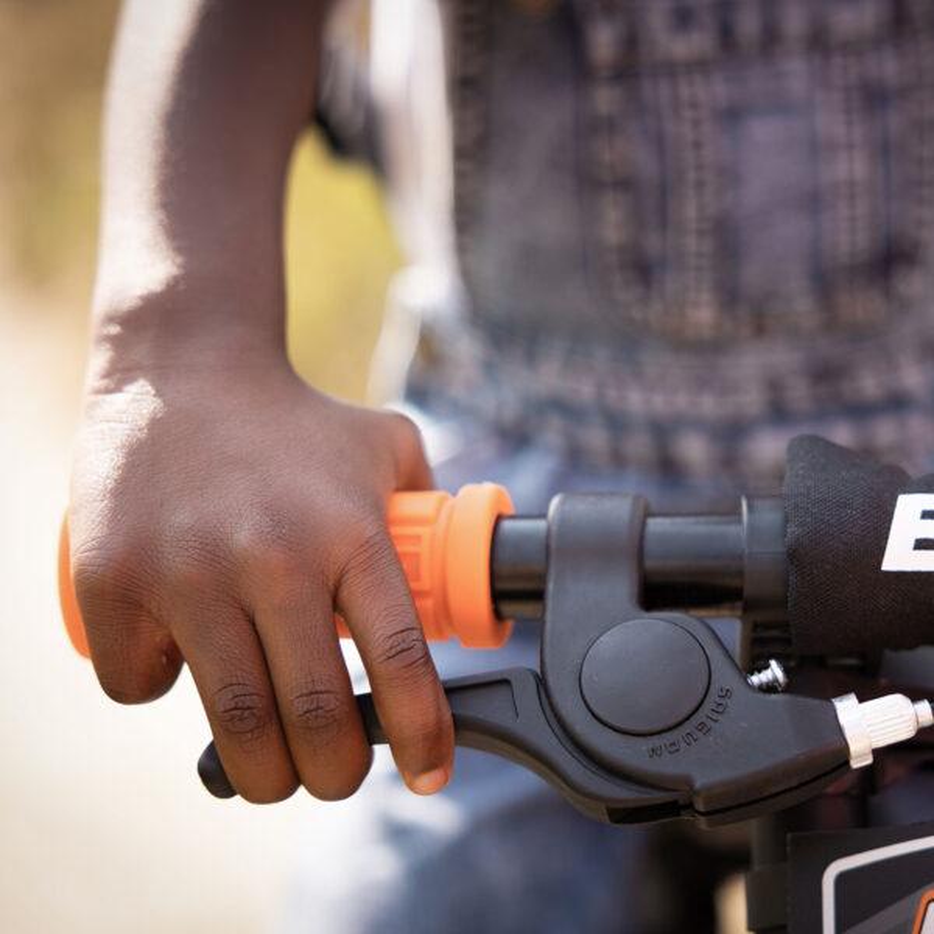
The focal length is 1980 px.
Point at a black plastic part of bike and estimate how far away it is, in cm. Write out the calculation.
Location: (634, 696)
Edges: (209, 747), (844, 766)
Size in the image = √((844 - 209)² + (766 - 747)²) = 635 px
True size ≈ 14.7 cm
Depth = focal length · true size / size in the image = 1980 · 14.7 / 635 = 45.8 cm
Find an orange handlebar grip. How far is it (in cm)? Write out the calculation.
Location: (422, 554)
Edges: (61, 595), (488, 558)
Size in the image = √((488 - 61)² + (595 - 558)²) = 429 px
True size ≈ 10.5 cm
Depth = focal length · true size / size in the image = 1980 · 10.5 / 429 = 48.5 cm
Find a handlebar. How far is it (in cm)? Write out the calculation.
Location: (512, 564)
Edges: (58, 576), (780, 558)
Size in the image = √((780 - 58)² + (576 - 558)²) = 722 px
True size ≈ 17.7 cm
Depth = focal length · true size / size in the image = 1980 · 17.7 / 722 = 48.5 cm
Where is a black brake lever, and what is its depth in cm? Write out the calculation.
Location: (511, 738)
Edges: (212, 743), (674, 799)
Size in the image = √((674 - 212)² + (799 - 743)²) = 465 px
True size ≈ 11.0 cm
Depth = focal length · true size / size in the image = 1980 · 11.0 / 465 = 46.8 cm
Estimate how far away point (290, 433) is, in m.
0.502
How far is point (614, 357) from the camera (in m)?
0.718
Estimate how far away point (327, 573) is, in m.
0.476
